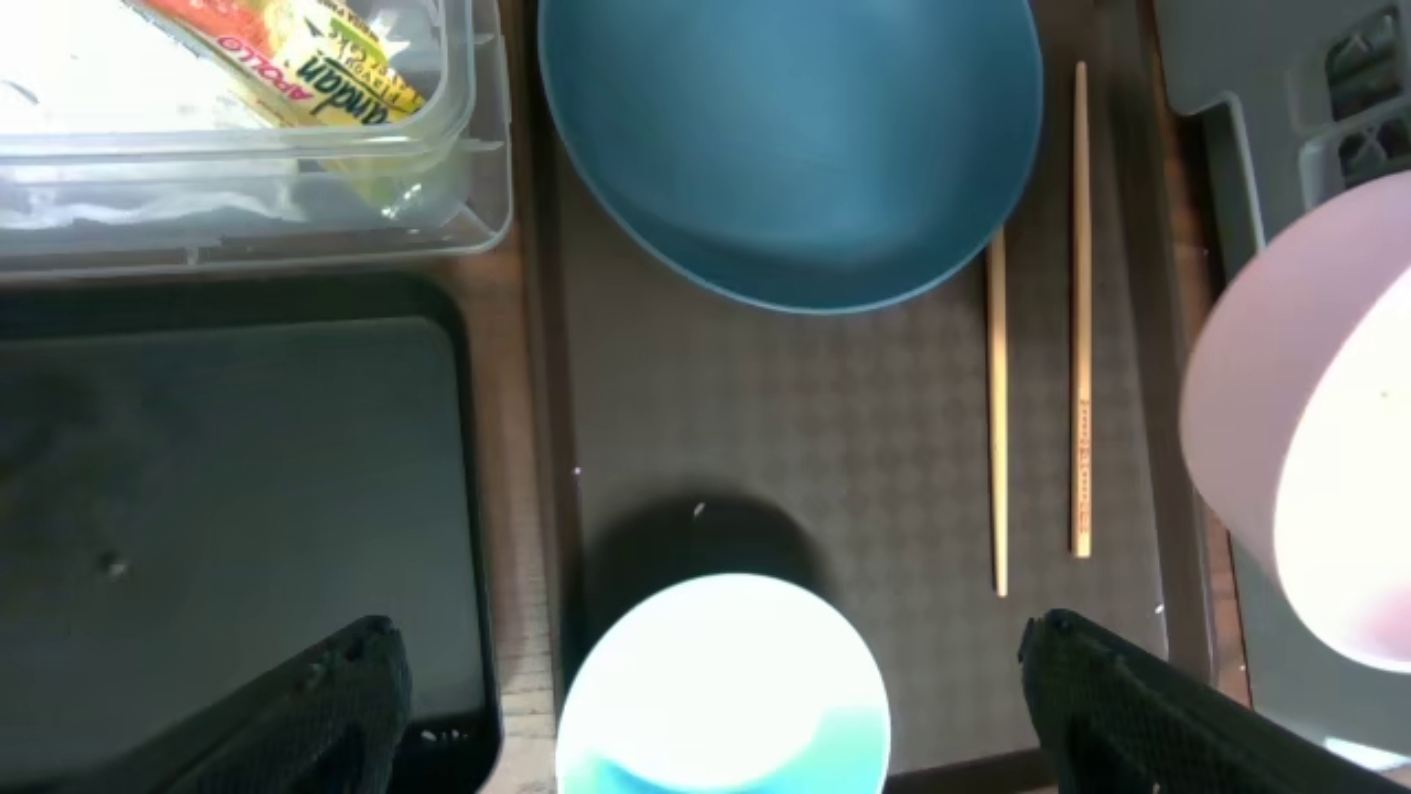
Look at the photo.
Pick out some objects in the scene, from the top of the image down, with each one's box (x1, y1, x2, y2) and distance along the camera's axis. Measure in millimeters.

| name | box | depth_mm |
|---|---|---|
| blue bowl | [540, 0, 1043, 313] | 318 |
| clear plastic container | [0, 0, 511, 278] | 231 |
| brown tray | [527, 0, 1213, 792] | 302 |
| yellow snack packet | [132, 0, 426, 126] | 266 |
| wooden chopstick | [988, 227, 1008, 598] | 330 |
| black tray | [0, 273, 503, 792] | 265 |
| white cup | [556, 573, 891, 794] | 292 |

